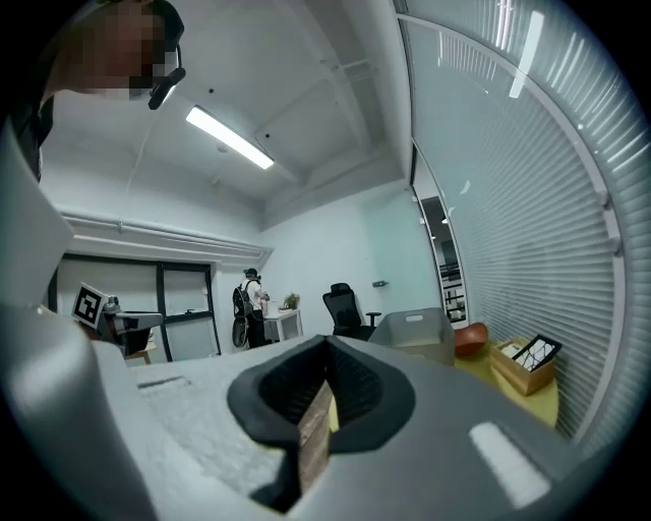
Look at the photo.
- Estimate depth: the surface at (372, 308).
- 7.5 ft
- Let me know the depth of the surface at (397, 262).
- 7.0 ft
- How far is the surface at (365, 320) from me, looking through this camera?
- 7.6 ft
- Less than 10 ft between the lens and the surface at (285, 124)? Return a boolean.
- true
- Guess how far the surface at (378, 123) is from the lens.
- 6.9 ft
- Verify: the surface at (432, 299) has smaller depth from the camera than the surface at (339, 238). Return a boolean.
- true
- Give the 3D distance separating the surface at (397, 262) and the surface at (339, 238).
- 3.3 ft
